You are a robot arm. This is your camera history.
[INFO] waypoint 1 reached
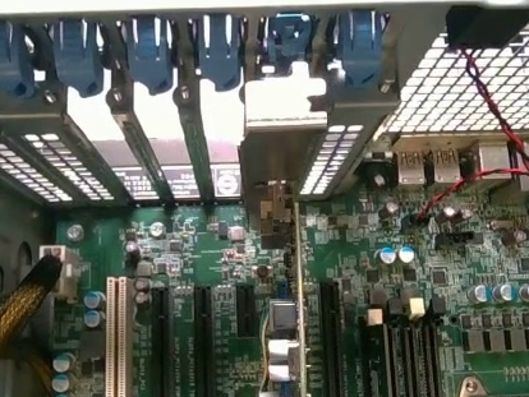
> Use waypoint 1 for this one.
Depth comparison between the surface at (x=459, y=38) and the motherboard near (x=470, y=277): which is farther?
The motherboard near (x=470, y=277) lies farther out.
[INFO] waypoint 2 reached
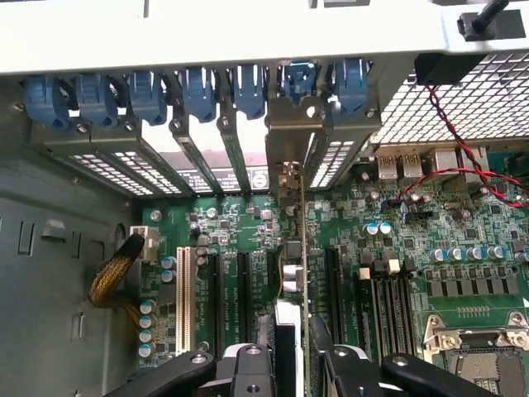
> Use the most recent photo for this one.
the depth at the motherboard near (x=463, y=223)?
Estimated at 235 mm.
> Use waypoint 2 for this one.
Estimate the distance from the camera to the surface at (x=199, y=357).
Roughly 106 mm.
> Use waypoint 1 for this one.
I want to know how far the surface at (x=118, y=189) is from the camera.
Around 230 mm.
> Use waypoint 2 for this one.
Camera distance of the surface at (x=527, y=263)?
Approximately 228 mm.
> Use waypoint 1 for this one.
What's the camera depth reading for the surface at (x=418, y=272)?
Depth: 254 mm.
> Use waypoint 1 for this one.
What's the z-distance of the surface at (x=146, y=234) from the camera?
I'd estimate 252 mm.
